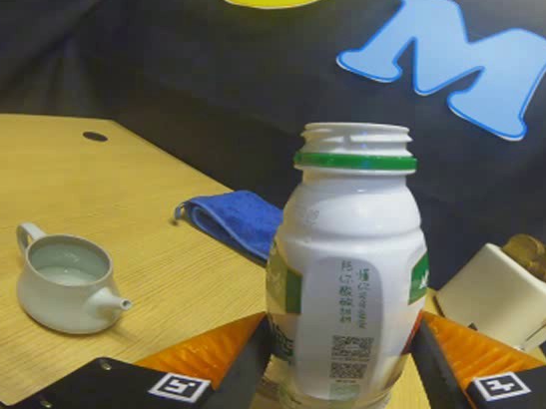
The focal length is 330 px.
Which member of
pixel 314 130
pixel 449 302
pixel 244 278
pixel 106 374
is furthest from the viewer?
pixel 449 302

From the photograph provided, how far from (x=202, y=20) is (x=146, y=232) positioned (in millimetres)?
580

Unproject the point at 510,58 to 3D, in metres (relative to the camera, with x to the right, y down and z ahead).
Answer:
(0.401, -0.305, 0.411)

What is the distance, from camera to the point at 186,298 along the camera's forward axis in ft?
0.875

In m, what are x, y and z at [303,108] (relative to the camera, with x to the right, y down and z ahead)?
(0.054, -0.204, 0.586)

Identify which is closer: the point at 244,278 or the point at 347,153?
the point at 347,153

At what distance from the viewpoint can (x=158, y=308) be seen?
0.238 m

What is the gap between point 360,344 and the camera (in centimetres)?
10.2

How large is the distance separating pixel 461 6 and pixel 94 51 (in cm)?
81.0

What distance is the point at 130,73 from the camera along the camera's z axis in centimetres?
67.9

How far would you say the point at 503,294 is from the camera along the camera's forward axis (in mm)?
345

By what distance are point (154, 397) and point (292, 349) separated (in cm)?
6.0

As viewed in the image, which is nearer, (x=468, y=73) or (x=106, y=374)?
(x=106, y=374)

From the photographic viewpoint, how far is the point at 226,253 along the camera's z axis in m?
0.374

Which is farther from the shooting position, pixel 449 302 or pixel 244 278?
pixel 449 302

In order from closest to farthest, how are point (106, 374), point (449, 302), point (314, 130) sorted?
point (106, 374) < point (314, 130) < point (449, 302)

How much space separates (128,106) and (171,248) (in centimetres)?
55.3

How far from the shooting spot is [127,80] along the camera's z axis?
0.685 meters

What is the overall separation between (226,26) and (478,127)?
55.0cm

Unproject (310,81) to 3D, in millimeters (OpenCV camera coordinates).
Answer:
(65, -261, 570)

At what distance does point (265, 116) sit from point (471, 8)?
467mm

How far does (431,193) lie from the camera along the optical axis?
0.521 metres

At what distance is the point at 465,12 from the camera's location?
0.419 metres
